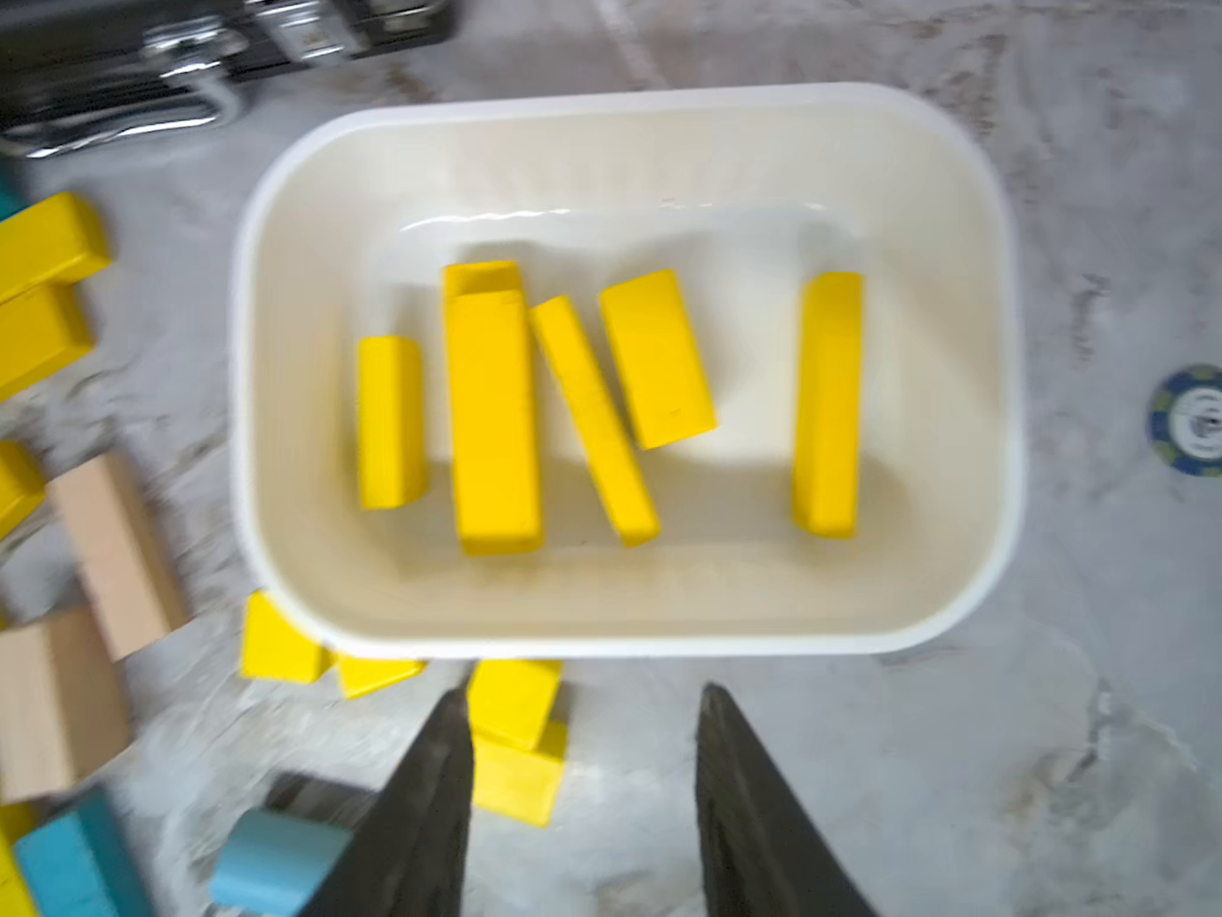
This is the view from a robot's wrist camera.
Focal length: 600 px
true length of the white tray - 9.6 inches.
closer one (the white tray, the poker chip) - The white tray.
